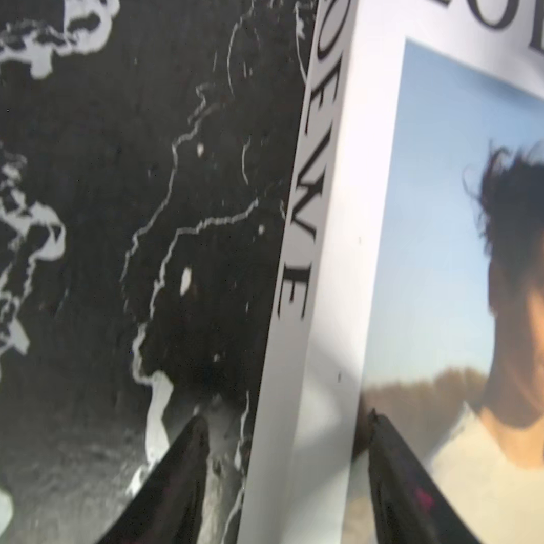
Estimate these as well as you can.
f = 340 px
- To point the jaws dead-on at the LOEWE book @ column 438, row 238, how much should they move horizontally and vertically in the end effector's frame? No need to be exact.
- right by 4 centimeters, up by 4 centimeters
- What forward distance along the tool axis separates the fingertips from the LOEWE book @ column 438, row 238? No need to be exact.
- 3 centimeters
